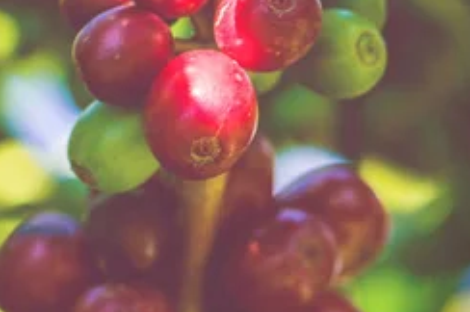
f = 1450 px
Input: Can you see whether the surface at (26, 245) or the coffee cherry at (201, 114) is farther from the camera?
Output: surface at (26, 245)
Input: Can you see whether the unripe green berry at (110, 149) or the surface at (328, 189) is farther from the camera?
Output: surface at (328, 189)
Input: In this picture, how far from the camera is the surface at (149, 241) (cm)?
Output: 21.0
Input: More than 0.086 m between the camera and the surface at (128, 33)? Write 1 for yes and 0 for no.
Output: 1
